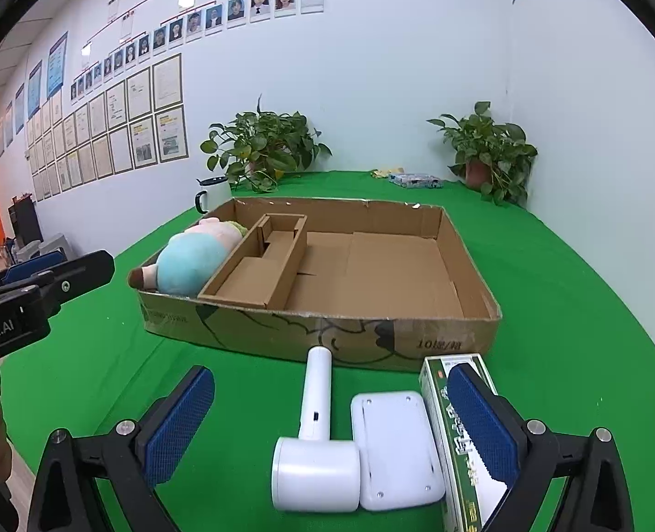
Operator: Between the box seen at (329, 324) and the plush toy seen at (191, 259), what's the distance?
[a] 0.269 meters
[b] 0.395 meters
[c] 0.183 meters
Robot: [c] 0.183 meters
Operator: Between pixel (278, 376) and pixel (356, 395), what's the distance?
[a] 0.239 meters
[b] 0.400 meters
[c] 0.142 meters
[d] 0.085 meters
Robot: [d] 0.085 meters
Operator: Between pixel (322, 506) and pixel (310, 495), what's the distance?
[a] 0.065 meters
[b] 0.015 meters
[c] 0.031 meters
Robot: [b] 0.015 meters
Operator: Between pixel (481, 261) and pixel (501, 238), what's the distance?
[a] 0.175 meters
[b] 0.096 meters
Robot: [a] 0.175 meters
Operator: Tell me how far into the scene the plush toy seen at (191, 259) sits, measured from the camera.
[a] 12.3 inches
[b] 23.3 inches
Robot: [a] 12.3 inches
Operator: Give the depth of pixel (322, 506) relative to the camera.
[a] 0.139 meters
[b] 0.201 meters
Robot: [a] 0.139 meters
